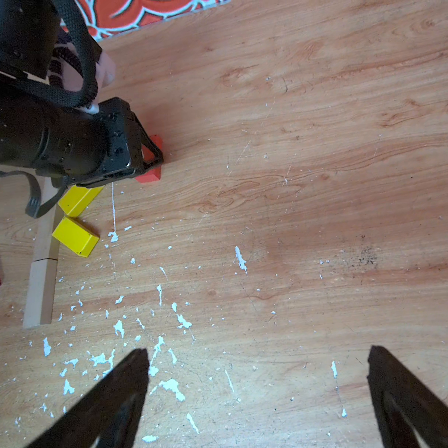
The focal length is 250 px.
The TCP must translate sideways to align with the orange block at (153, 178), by 5.8 inches left.
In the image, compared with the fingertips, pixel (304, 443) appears lower.
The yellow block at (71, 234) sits 13.5 inches from the gripper's fingertips.
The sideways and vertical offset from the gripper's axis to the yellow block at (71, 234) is 9.9 inches left and 3.0 inches down.
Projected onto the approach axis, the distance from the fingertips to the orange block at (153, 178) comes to 10.5 inches.
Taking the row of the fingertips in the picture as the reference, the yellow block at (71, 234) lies above it.
